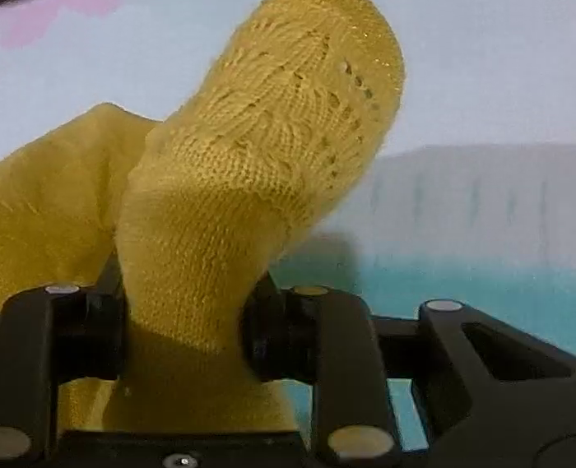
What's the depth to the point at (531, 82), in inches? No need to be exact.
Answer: About 12 in from the camera.
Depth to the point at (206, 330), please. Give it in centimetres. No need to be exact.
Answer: 11 cm or so.
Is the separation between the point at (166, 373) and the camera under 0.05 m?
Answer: No.
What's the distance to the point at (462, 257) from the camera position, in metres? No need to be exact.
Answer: Depth: 0.28 m.
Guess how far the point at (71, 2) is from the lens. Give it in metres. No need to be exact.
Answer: Depth: 0.51 m.
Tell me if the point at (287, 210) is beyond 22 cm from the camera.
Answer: No.
